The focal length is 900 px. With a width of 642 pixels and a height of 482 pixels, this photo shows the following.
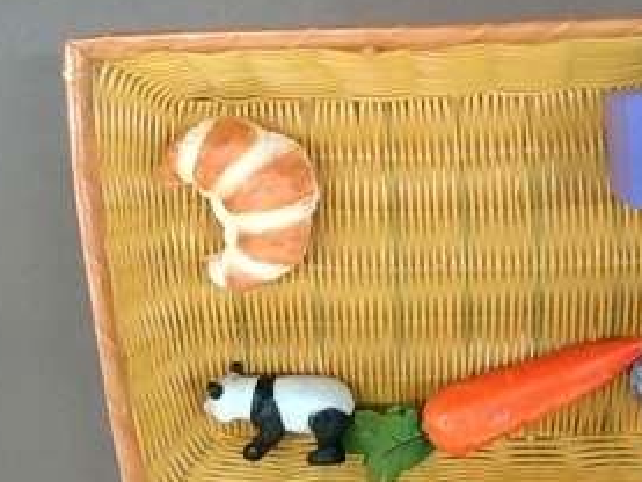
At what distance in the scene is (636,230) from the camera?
52.4cm

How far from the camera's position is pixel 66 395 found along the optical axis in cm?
60.3

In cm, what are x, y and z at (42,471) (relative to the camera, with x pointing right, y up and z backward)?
(-17.8, -15.0, -61.5)

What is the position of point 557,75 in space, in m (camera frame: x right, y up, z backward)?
(0.135, 0.095, -0.499)

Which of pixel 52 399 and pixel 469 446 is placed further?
pixel 52 399

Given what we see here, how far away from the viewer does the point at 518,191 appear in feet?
1.749

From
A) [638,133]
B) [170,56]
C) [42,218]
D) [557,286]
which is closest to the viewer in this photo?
[638,133]

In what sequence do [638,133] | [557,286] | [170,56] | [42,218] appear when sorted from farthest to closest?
[42,218] → [557,286] → [170,56] → [638,133]

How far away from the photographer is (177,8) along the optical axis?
0.550 m

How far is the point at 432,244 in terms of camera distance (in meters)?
0.546

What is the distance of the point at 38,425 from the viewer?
0.610 metres

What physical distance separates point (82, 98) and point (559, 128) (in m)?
0.269

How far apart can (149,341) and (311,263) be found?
0.106 m

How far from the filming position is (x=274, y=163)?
50.7 centimetres

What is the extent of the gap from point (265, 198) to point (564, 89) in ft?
0.606

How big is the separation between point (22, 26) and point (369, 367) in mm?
293

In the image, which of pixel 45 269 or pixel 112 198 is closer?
pixel 112 198

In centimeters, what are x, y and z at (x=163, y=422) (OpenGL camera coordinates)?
(-9.2, -10.9, -55.7)

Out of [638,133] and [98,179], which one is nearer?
[638,133]

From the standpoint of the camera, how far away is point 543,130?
52.4 centimetres

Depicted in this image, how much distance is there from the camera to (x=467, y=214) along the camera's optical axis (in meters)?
0.540

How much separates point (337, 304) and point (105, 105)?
177 mm

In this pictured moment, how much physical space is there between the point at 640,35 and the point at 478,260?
0.166 metres
